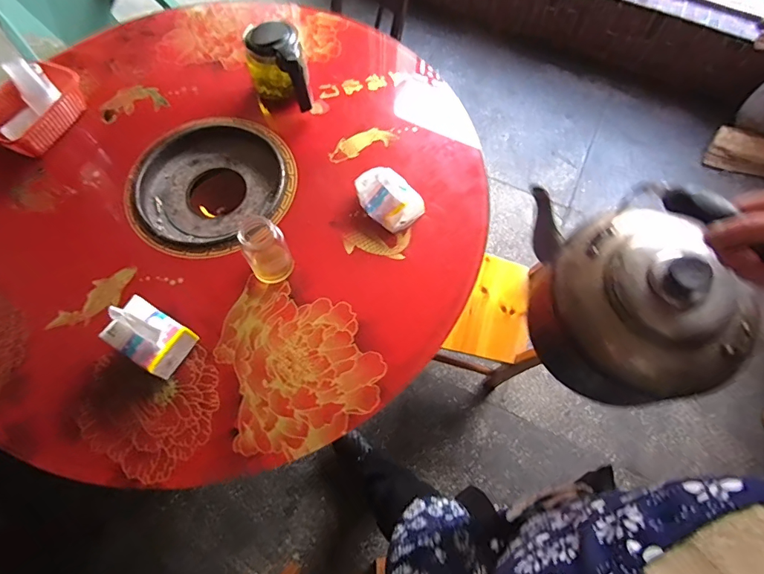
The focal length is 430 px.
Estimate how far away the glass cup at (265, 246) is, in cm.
77.5
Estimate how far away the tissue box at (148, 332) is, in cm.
73.1
